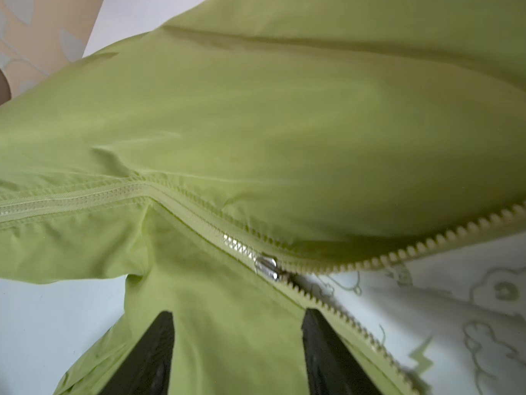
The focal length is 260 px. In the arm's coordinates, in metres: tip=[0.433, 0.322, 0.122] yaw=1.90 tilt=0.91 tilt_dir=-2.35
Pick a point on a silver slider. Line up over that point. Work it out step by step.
Silver slider: pixel (266, 267)
Spot straight below the gripper: (294, 304)
Gap right in the image ≈ -0.014 m
Gap up in the image ≈ 0.018 m
Image right, in the arm's axes = (cos(yaw), sin(yaw)) = (cos(1.90), sin(1.90)) = (-0.323, 0.946)
Image up, in the arm's axes = (-sin(yaw), cos(yaw)) = (-0.946, -0.323)
Move = gap right × image right + gap up × image up = -0.014 × (-0.323, 0.946) + 0.018 × (-0.946, -0.323) = (-0.013, -0.019) m
New position = tip + move = (0.433, 0.322) + (-0.013, -0.019) = (0.420, 0.303) m
Length of the move = √((-0.013)² + (-0.019)²) = 0.023 m
Lined up to begin with (within 0.02 m)? 0.023 ≥ 0.02, so no
